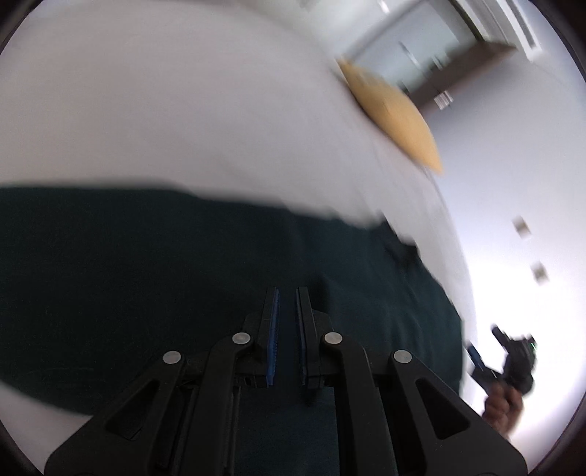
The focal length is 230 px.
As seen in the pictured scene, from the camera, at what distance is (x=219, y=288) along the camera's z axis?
0.174m

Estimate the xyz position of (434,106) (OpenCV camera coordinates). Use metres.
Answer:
(1.615, -1.468, 1.770)

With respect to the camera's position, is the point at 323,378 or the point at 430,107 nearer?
the point at 323,378

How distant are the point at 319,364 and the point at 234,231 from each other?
16.0cm

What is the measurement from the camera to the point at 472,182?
4.714 feet

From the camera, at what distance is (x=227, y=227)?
0.210 metres

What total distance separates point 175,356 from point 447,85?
2.907 metres

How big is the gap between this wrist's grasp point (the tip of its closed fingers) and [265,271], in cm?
8.2

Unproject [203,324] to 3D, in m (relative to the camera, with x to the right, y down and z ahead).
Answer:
(-0.065, 0.064, 0.153)

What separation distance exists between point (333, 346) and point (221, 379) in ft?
0.148

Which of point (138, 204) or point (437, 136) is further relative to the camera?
point (437, 136)

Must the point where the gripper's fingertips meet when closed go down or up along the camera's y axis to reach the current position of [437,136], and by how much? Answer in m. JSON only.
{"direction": "up", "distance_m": 1.108}

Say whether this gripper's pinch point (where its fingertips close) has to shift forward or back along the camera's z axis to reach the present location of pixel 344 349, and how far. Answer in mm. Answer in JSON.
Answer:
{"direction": "back", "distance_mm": 51}

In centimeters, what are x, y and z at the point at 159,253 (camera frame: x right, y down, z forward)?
(-10.3, 1.2, 15.8)

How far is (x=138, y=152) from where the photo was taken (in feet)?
0.590

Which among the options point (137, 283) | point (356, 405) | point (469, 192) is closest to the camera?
point (356, 405)

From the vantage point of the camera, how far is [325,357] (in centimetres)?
8.0

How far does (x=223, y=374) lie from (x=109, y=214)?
163 mm

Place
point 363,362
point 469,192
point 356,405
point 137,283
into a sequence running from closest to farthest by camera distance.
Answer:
1. point 356,405
2. point 363,362
3. point 137,283
4. point 469,192

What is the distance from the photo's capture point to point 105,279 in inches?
4.86

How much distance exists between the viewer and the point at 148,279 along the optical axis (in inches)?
5.73

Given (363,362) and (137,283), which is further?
(137,283)

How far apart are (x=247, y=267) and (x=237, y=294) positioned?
30mm

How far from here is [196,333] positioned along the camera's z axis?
0.481 ft

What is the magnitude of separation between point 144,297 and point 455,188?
7.216ft

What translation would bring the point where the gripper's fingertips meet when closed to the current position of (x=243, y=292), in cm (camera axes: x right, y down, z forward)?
(-3.8, 1.1, 5.4)

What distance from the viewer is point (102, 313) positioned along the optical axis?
0.112 m
